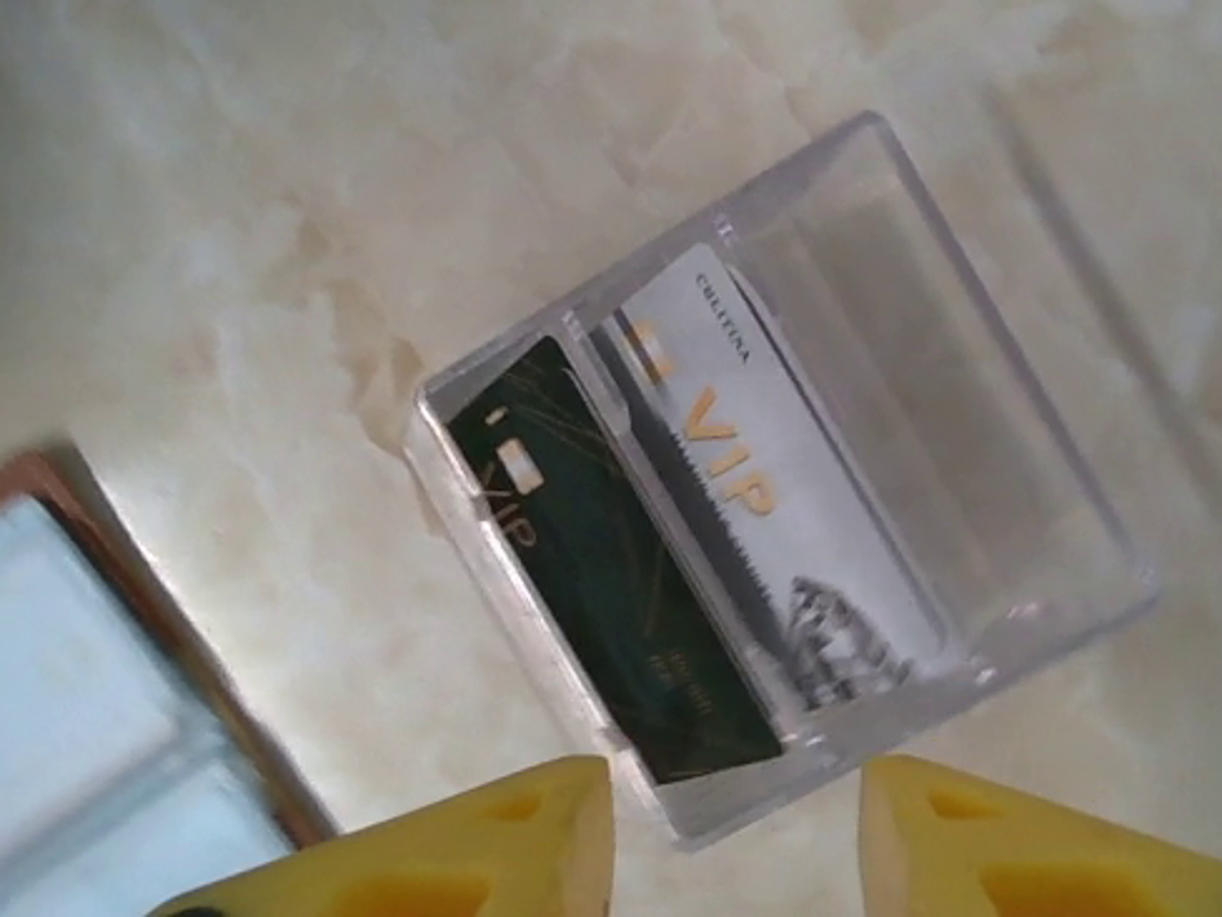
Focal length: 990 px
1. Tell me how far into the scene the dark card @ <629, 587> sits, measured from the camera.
7.8 inches
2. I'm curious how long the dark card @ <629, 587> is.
3.6 inches
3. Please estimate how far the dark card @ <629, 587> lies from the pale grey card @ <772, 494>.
1.4 inches
